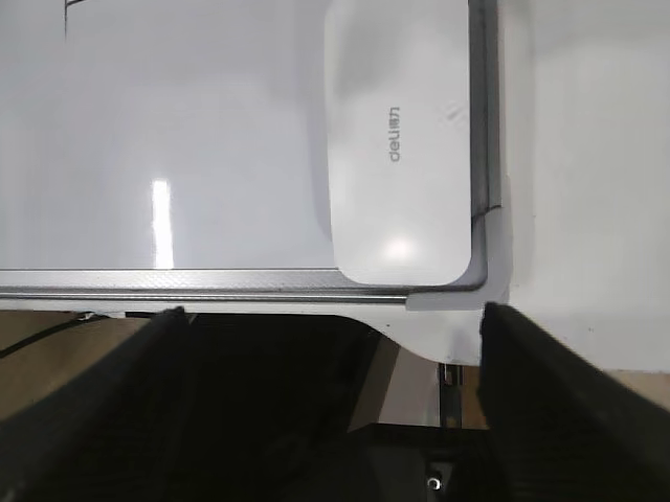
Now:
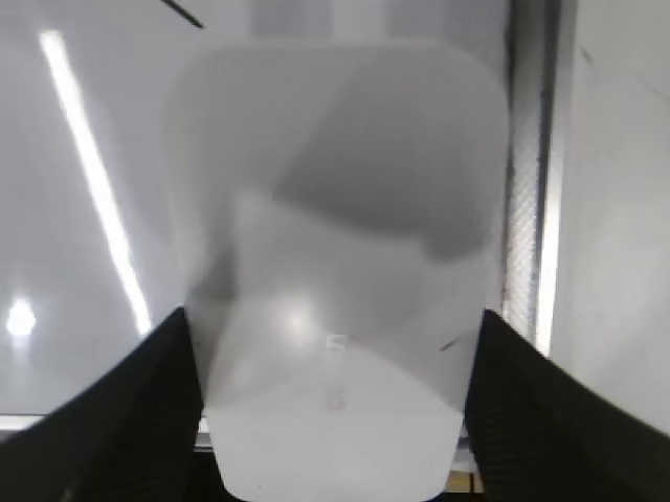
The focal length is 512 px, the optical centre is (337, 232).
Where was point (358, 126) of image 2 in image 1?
out of view
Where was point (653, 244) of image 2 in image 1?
[584, 96]
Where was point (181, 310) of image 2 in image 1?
on the gripper
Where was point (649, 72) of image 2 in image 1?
out of view
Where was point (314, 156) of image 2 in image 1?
out of view
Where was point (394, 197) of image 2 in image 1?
out of view
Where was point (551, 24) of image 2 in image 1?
out of view
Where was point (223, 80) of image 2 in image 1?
out of view
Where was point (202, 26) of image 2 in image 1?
out of view
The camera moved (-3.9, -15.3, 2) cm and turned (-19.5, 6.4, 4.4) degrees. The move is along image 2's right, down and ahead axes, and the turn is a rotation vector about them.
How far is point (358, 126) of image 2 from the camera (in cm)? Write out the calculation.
Match in image 1: out of view, so can't triangulate
Depth by eye ≈ 8.8 cm
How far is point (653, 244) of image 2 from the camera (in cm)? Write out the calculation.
Match in image 1: (584, 96)
Lens distortion: small
Corrected for the turn = (584, 96) rotated by (19.5, -6.4, -4.4) degrees = (532, -125)
Disparity in y = -125 - 244 = -369 px
Pixels from centre = -125 - 232 = -357 px
Depth = (focal length · move down - pixels from centre · move ahead) / disparity = (512 · (-15.3) - (-357) · 2) / (-369) = (-7833.6 - (-714)) / (-369) = -7119.6 / (-369) = 19.3 cm
